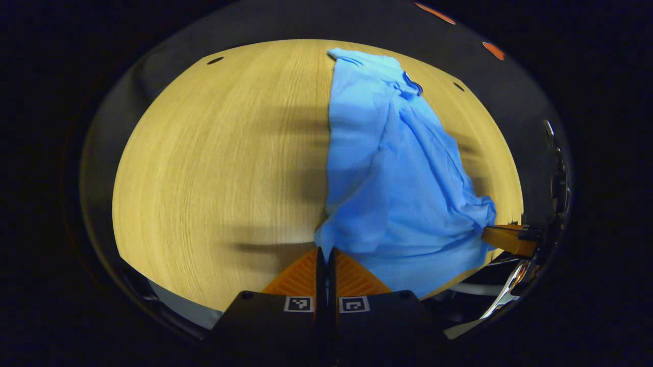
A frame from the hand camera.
The 3D distance between pixel 418,226 and pixel 307,267 comes to 11.9 centimetres.
Between pixel 239,98 and pixel 242,180, the one that lies farther from the camera is pixel 239,98.
Of pixel 354,289 and pixel 412,221, the one farther from the camera is pixel 412,221.
Measured from the camera, pixel 345,182 is 15.7 centimetres away.
Relative to the camera, pixel 307,267 sits at a depth of 9.9 centimetres.
